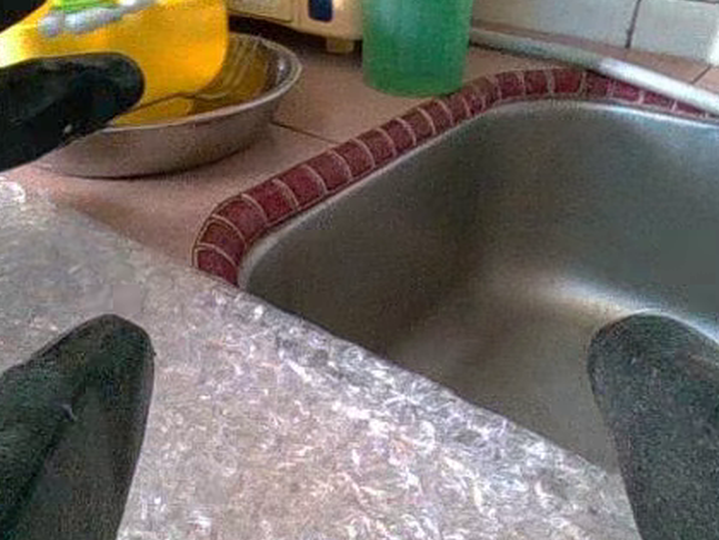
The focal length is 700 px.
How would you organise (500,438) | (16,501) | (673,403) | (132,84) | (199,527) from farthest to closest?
1. (132,84)
2. (500,438)
3. (199,527)
4. (673,403)
5. (16,501)

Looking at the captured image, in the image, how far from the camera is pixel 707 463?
2.89 inches

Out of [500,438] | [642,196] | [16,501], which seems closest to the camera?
[16,501]

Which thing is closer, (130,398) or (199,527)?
(130,398)

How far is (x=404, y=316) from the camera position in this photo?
40.7cm

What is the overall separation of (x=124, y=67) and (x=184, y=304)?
0.094 metres

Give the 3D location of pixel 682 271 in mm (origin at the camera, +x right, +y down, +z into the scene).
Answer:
(202, 1, 439)

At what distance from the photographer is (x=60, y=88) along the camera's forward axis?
211 millimetres

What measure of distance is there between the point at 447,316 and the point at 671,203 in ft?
0.499

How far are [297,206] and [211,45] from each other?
0.082m

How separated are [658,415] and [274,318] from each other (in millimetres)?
114

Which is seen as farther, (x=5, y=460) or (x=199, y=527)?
(x=199, y=527)

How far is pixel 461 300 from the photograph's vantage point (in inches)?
17.86

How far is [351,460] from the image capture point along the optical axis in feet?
0.453

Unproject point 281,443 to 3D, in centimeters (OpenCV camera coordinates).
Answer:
(-1.6, 3.6, 14.2)

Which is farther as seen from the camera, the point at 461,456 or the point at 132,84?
the point at 132,84

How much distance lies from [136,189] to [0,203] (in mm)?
60

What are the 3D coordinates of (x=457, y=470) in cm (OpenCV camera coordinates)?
(1.9, 4.0, 13.6)

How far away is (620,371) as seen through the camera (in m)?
0.094

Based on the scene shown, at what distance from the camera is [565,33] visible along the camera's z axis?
1.694ft

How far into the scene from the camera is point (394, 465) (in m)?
0.137

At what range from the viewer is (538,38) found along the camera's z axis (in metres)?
0.511
